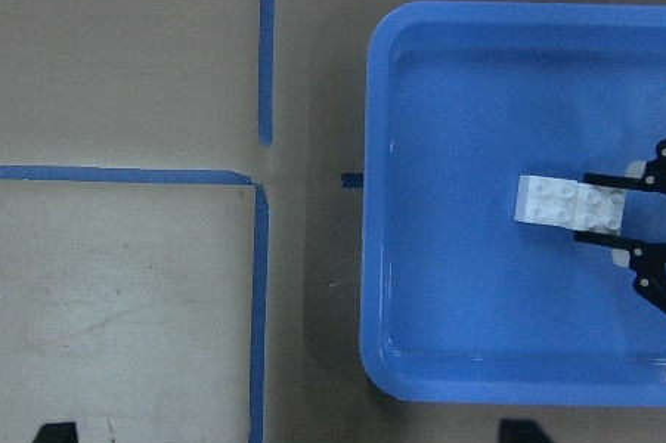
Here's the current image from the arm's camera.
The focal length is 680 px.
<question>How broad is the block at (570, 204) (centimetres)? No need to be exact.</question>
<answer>3 centimetres</answer>
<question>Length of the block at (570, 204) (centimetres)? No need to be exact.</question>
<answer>7 centimetres</answer>
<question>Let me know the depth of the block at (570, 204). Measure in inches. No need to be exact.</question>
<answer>18 inches</answer>
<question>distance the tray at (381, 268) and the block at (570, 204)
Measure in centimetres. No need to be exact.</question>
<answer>14 centimetres</answer>
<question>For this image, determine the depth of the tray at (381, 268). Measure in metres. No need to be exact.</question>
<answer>0.45 metres</answer>
